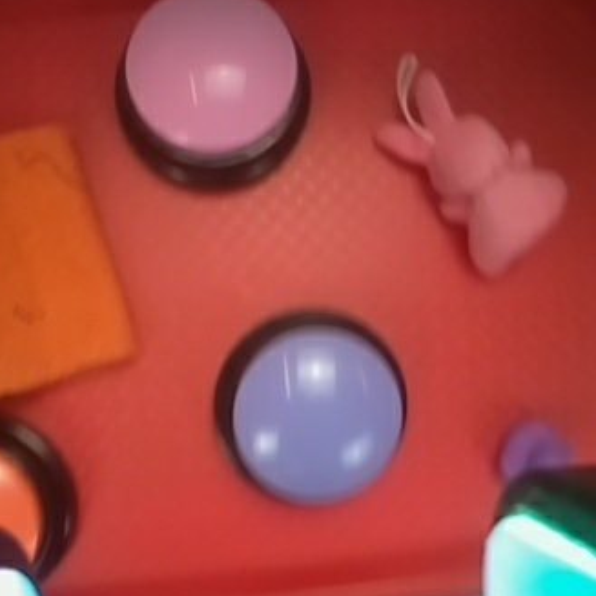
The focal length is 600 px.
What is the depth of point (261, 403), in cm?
24.6
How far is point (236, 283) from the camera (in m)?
0.275
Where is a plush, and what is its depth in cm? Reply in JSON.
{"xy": [485, 181], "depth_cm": 25.2}
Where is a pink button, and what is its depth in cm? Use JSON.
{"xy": [210, 71], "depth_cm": 24.0}
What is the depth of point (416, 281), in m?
0.281
